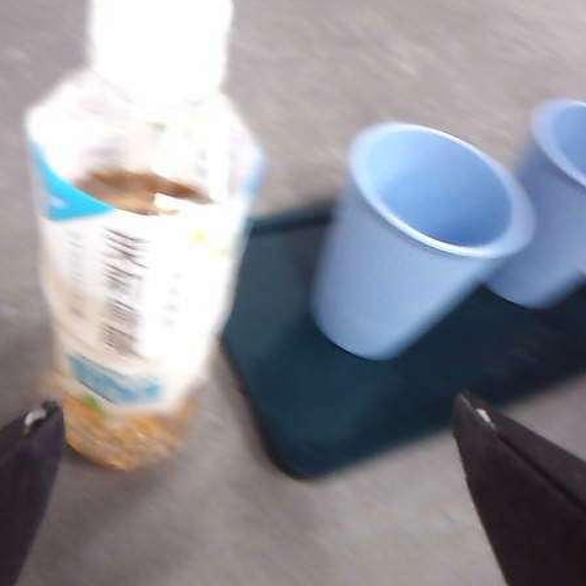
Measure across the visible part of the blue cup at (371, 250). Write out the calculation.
True span ≈ 12.2 cm
Opposite edges: (311, 303), (483, 154)
Span in pixels = sqrt((483 - 311)^2 + (303 - 154)^2) = 228 px
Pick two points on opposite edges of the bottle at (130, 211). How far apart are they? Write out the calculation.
True span ≈ 5.9 cm
Opposite edges: (38, 220), (251, 200)
Span in pixels = sqrt((251 - 38)^2 + (220 - 200)^2) = 214 px
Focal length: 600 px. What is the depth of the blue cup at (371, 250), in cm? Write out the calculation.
Depth = focal length * true span / span in pixels = 600 * 12.2 / 228 = 32.1 cm
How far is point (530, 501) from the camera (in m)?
0.092
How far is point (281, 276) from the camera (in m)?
0.364
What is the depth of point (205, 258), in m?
0.167
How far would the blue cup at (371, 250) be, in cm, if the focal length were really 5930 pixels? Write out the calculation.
Depth = focal length * true span / span in pixels = 5930 * 12.2 / 228 = 317.3 cm
